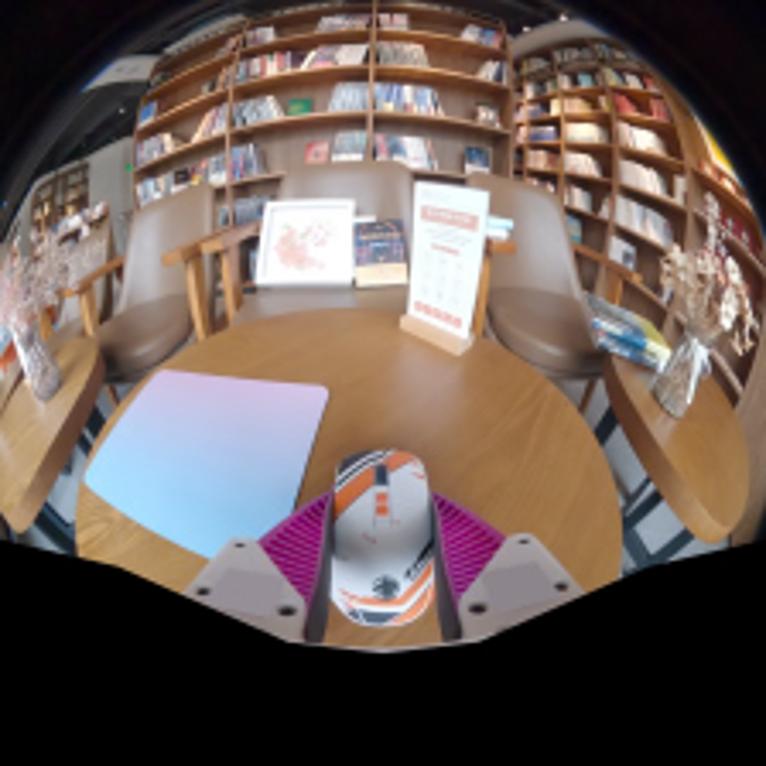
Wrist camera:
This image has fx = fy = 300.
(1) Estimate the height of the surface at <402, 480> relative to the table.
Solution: approx. 3.3 inches
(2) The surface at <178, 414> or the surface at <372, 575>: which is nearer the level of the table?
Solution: the surface at <178, 414>
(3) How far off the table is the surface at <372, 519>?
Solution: approx. 3.3 inches
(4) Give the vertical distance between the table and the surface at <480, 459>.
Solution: approx. 0.0 inches
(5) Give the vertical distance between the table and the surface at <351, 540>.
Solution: approx. 3.1 inches
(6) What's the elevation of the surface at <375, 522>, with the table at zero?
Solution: approx. 3.3 inches
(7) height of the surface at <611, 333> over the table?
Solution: approx. 1.2 inches
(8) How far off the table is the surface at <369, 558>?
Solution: approx. 3.0 inches
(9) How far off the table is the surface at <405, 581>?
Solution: approx. 2.7 inches
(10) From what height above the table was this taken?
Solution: approx. 8.5 inches
